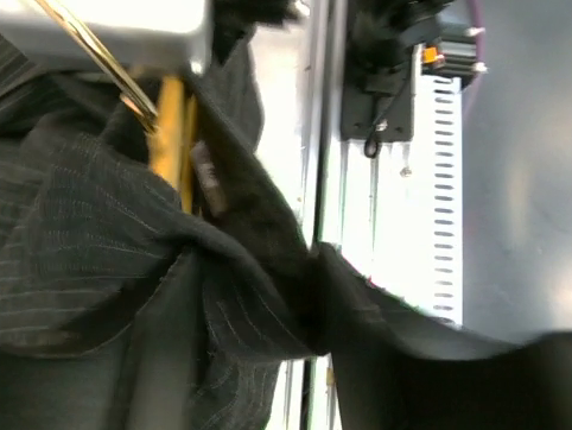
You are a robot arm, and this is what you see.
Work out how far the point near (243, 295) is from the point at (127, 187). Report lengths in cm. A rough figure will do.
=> 5 centimeters
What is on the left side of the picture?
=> Dark cloth with thin stripes
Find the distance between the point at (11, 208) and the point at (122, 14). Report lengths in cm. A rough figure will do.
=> 34 centimeters
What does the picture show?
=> A blurry close-up of dark, thinly striped cloth by gripper parts, with a pale metallic rail and a slotted white strip beside a grey surface.
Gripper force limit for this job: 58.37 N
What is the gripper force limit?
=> 58.37 N
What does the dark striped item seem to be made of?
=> It seems to be made of woven fabric.
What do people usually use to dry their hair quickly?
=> A hair dryer
